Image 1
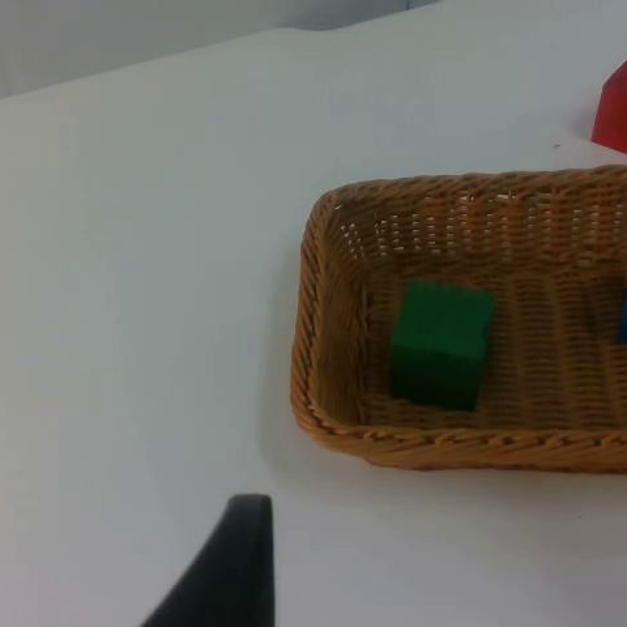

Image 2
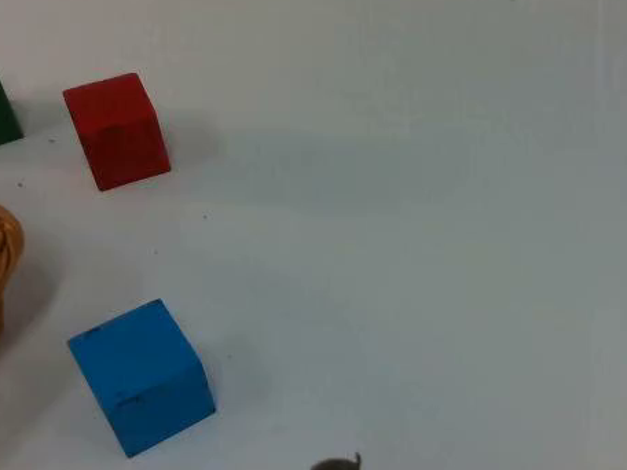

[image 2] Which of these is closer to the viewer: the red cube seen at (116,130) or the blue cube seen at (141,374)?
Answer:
blue cube
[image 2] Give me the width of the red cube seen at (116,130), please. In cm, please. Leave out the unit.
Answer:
4.9
